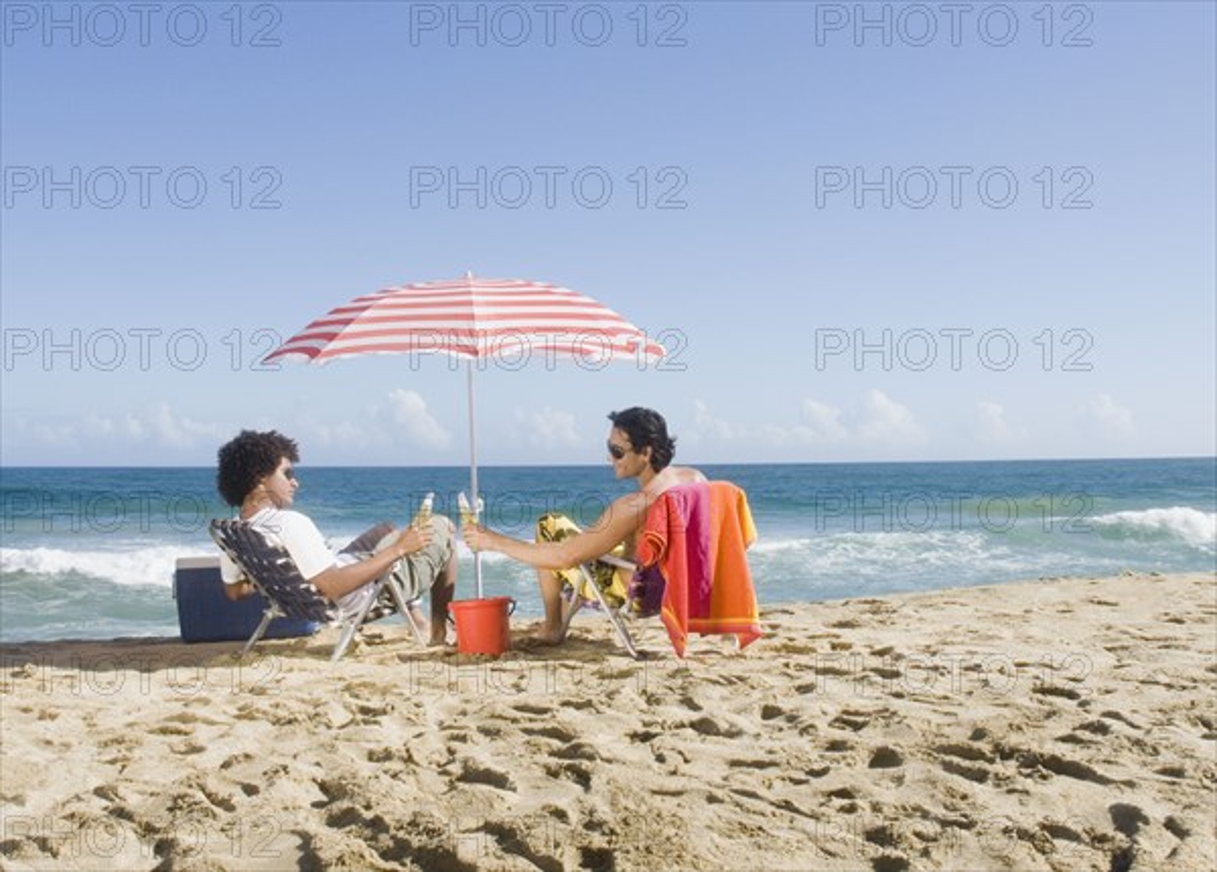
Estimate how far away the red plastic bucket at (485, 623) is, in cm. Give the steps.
Opposite edges: (449, 608), (513, 608)
True size ~ 28.3 cm
Size in pixels = 513 - 449 = 64 px
Focal length ~ 1230 px
Distance = focal length * true size / size in pixels = 1230 * 28.3 / 64 = 543.9 cm
